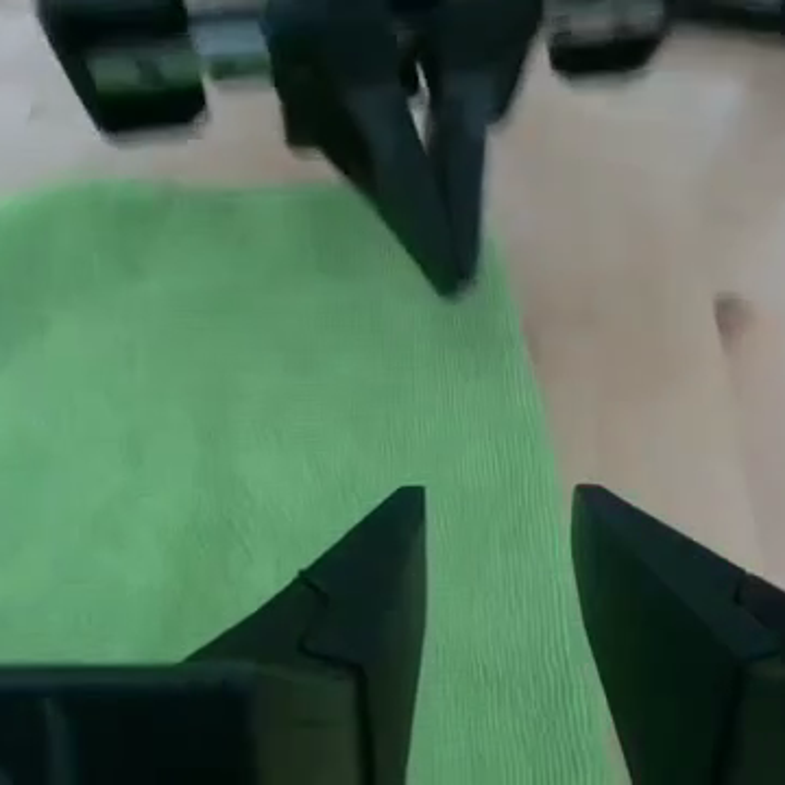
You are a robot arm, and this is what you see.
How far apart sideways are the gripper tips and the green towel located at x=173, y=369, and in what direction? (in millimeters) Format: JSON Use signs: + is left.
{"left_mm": 96}
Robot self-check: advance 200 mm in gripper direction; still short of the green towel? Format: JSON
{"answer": false}
